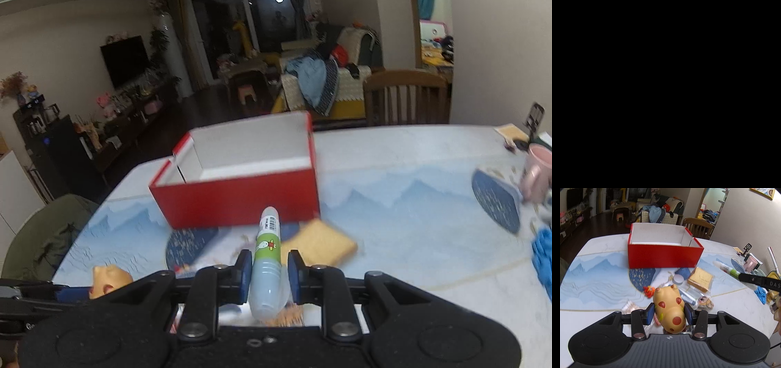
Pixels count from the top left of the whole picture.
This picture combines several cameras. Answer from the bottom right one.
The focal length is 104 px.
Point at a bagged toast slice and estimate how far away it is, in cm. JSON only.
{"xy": [700, 279], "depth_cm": 37.2}
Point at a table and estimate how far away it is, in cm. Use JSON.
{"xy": [598, 273], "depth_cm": 32.1}
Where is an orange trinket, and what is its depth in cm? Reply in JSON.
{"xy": [649, 291], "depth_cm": 30.5}
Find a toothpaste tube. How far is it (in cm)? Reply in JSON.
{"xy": [687, 297], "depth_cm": 26.7}
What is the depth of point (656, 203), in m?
1.776
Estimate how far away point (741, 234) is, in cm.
78.9
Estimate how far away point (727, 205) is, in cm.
84.0
